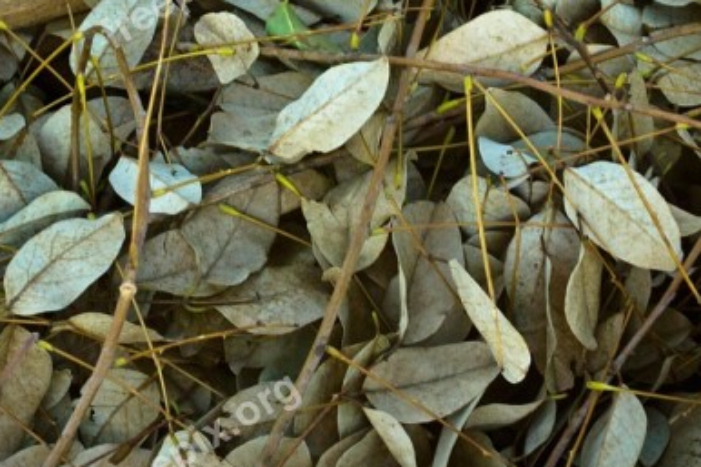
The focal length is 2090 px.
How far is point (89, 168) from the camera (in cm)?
104.8
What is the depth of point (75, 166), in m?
1.046
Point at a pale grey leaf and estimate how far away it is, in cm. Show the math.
Location: (62, 264)
Endpoints: (8, 302), (120, 222)
Span in the image = sqrt((120 - 8)^2 + (302 - 222)^2) = 138 px
Real span: about 6.6 cm
Distance = focal length * real span / span in the image = 2090 * 6.6 / 138 = 100.0 cm
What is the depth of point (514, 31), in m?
1.024
